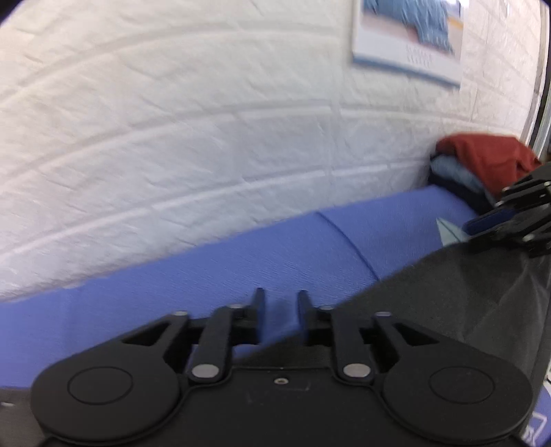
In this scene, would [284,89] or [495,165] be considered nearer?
[284,89]

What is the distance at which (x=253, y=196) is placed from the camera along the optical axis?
0.858 ft

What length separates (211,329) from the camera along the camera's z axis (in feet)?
0.269

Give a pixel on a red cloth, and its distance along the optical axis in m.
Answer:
[488,158], 0.248 m

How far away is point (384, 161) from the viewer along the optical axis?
30.4cm

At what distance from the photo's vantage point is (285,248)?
22.5 cm

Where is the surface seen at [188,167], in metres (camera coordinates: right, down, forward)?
(-0.084, -0.060, 0.212)

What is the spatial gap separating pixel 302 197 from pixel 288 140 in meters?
0.074

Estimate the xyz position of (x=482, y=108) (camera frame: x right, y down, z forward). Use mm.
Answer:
(366, -231, 316)

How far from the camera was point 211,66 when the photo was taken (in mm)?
163

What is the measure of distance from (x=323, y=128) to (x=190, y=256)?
17.9 centimetres

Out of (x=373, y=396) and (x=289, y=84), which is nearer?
(x=373, y=396)

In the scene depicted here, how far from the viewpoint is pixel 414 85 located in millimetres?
242

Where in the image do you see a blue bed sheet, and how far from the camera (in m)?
[214,271], 0.205 m

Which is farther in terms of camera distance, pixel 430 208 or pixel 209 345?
pixel 430 208

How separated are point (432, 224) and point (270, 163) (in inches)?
7.53

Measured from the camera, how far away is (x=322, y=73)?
201mm

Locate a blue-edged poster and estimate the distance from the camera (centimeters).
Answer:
(407,37), 19.4 centimeters

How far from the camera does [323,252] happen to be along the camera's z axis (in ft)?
0.718

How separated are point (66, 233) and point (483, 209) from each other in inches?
19.20

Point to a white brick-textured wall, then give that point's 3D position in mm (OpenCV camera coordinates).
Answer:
[193,144], at (-77, -77, 201)
